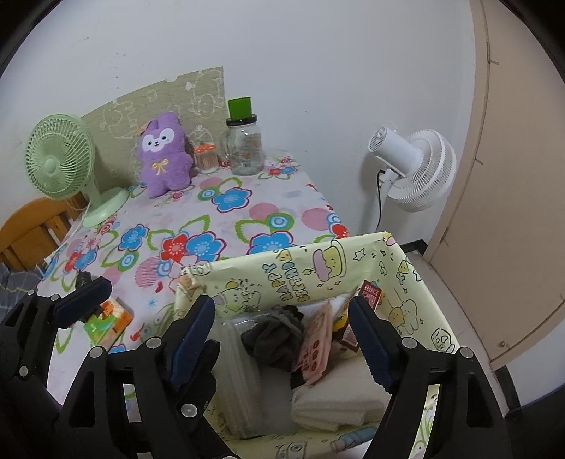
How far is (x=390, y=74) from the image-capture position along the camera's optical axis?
1.595 ft

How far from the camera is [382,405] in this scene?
0.279ft

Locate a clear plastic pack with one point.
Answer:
[240, 381]

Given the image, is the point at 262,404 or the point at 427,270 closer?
the point at 262,404

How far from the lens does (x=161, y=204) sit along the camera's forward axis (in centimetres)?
44.4

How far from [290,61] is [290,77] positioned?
0.05m

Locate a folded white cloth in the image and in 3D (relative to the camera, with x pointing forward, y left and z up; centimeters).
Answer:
(335, 402), at (10.0, -3.2, -9.5)

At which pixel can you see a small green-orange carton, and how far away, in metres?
(106, 321), 0.202 metres

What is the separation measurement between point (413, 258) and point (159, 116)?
144.2 cm

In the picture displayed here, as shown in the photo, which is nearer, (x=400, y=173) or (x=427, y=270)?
(x=400, y=173)

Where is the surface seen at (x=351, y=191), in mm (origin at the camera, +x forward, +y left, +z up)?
(785, -268, 194)

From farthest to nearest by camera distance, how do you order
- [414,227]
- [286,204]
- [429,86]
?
[414,227], [429,86], [286,204]

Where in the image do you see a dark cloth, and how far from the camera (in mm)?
(272, 339), 172 mm

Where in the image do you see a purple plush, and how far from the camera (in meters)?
(164, 159), 0.435 meters

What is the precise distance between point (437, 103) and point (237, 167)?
82.2 cm

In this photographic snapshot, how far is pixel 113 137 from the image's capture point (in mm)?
440

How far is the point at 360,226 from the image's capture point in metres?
0.92

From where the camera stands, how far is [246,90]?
1.566ft

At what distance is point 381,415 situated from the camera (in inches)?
3.30

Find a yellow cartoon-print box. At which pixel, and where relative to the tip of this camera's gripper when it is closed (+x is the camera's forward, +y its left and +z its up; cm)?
[293,268], offset (6.0, -1.0, 1.3)

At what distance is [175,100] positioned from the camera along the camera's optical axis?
17.46 inches

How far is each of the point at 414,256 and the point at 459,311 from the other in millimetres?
470

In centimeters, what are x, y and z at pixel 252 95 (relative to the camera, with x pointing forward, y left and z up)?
(49.3, 7.7, 39.8)
